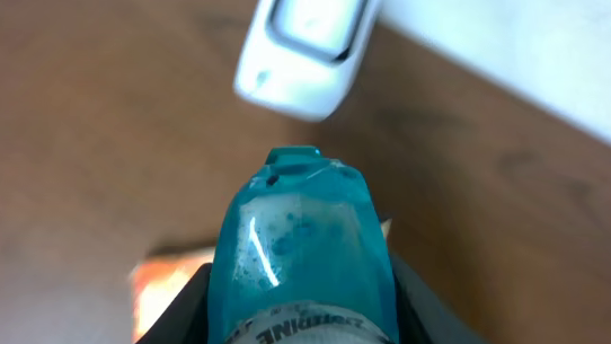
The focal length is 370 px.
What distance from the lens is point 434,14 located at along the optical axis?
329 mm

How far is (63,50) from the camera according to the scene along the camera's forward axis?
295mm

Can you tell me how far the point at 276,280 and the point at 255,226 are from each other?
1.3 cm

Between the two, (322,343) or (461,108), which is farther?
(461,108)

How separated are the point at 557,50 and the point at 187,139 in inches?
12.78

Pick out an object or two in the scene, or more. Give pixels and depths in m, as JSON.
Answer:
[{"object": "white barcode scanner", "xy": [310, 31], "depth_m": 0.276}, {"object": "teal mouthwash bottle", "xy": [299, 244], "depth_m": 0.076}]

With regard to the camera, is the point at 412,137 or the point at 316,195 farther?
the point at 412,137

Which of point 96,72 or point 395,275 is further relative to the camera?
point 96,72

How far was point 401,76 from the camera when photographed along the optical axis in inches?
14.90

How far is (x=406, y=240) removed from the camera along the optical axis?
34.3 cm

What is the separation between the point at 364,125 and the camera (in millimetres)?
358

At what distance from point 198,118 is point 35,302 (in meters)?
0.182

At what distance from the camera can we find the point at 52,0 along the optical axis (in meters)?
0.301

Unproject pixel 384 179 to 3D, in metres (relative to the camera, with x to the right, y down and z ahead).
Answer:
(0.075, 0.007, 0.351)

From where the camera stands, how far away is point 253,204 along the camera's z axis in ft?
0.268

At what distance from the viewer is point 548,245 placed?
0.386 meters

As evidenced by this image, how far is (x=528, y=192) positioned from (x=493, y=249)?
0.079m

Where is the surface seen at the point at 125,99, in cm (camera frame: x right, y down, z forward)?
(-15.3, -6.1, 30.1)
